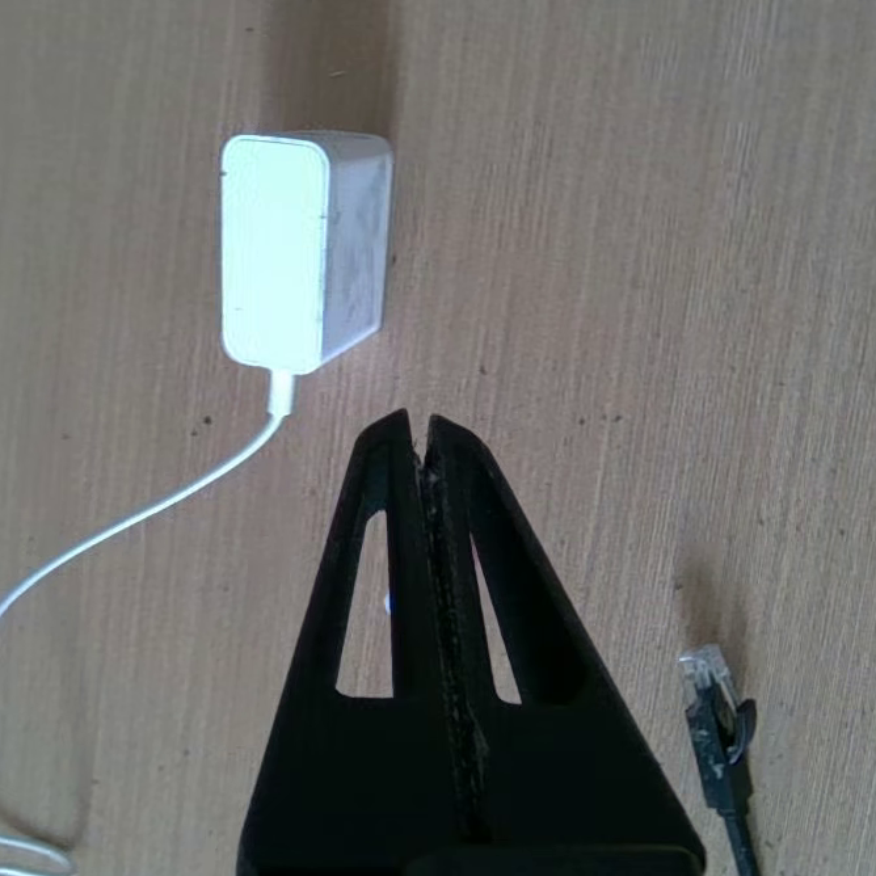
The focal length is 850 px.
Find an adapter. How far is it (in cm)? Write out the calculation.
Location: (302, 253)
Edge pixels: (306, 133), (306, 373)
Size in the image = 373 - 133 = 240 px
Real size: about 5.6 cm
Depth = focal length * real size / size in the image = 850 * 5.6 / 240 = 19.8 cm
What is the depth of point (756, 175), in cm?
21.1
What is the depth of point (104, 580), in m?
0.291
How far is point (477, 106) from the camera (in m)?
0.235
